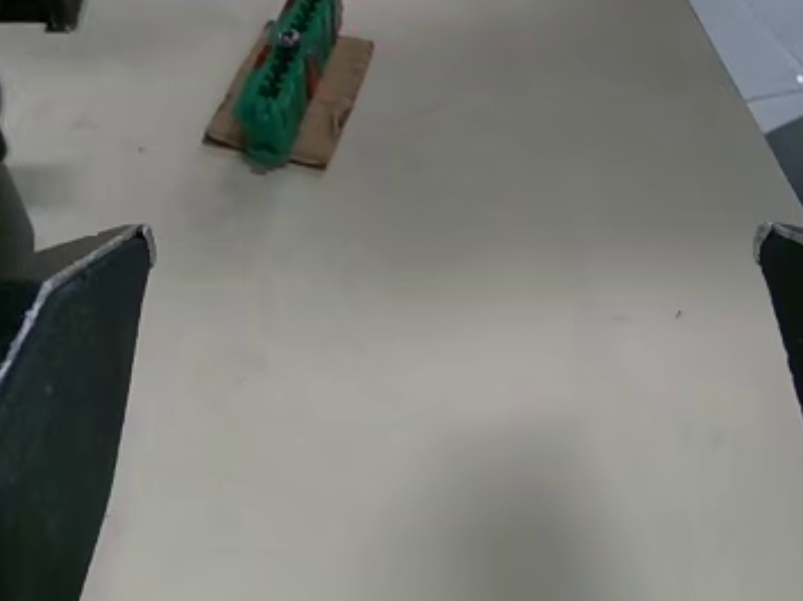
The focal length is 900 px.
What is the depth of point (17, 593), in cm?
6.6
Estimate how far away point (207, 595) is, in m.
0.130
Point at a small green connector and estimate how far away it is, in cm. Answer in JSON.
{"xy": [284, 75], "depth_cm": 18.3}
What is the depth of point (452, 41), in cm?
21.4
